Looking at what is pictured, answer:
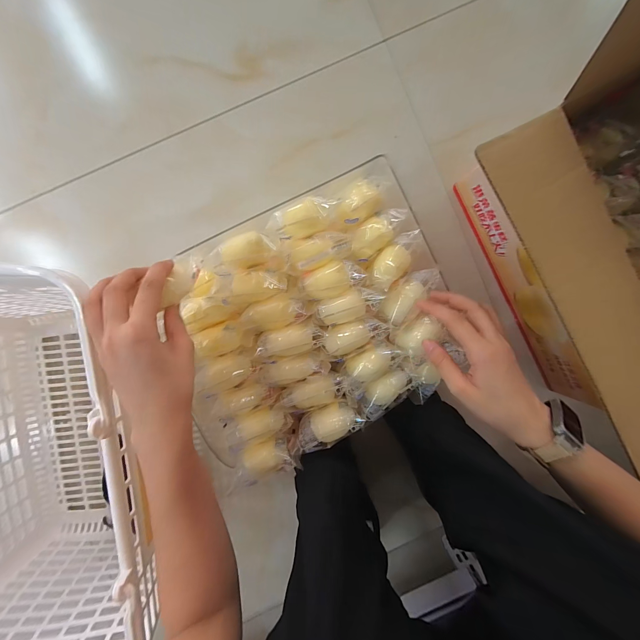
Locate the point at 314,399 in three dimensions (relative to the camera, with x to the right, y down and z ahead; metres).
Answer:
(-0.006, 0.095, 0.357)

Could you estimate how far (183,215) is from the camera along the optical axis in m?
0.49

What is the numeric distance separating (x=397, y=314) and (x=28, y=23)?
2.295 feet

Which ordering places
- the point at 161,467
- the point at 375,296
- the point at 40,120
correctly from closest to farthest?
the point at 161,467 → the point at 375,296 → the point at 40,120

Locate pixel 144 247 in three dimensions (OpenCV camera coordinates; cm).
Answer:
(-28.8, -11.9, 49.2)

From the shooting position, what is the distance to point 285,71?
0.47 m

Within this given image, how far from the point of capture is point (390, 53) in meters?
0.48

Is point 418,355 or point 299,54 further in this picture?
point 299,54

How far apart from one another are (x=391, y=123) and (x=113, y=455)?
0.58 meters

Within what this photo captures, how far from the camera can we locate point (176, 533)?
26.0cm

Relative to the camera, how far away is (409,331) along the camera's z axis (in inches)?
14.80

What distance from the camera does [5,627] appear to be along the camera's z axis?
364 millimetres

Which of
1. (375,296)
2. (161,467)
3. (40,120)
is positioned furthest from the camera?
(40,120)

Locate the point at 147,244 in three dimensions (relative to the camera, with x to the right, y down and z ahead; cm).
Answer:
(-28.4, -12.4, 49.2)

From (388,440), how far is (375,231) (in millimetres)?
376

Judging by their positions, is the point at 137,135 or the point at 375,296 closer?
the point at 375,296

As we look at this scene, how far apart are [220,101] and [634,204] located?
0.65 meters

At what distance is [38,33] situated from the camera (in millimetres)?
447

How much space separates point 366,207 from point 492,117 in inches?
11.65

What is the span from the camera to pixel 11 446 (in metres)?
0.45

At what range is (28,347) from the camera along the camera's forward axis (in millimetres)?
463

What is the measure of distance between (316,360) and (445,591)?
1.258ft

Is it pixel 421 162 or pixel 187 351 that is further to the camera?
pixel 421 162
